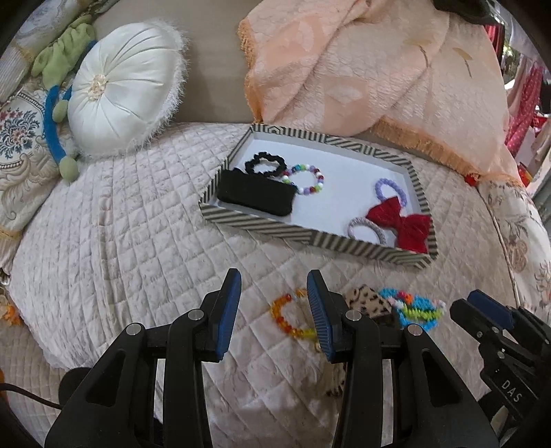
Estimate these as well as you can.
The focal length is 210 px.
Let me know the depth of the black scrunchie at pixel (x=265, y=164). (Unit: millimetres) approximately 359 mm
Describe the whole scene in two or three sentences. A shallow, white-lined box with a patterned rim sits on a light fabric covered in small dark prints, holding a few bands and other soft accessories. More colourful items lie in front of it, near the black jaws of a gripper. Behind the box are a round white cushion and a peach cloth with a fringed edge.
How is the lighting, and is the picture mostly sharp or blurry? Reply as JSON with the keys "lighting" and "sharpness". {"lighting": "bright", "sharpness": "mostly sharp"}
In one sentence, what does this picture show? Black gripper jaws reach over a patterned fabric surface holding a shallow box of small accessories and a colourful pile of more items.
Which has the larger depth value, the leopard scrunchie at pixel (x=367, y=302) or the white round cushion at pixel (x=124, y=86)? the white round cushion
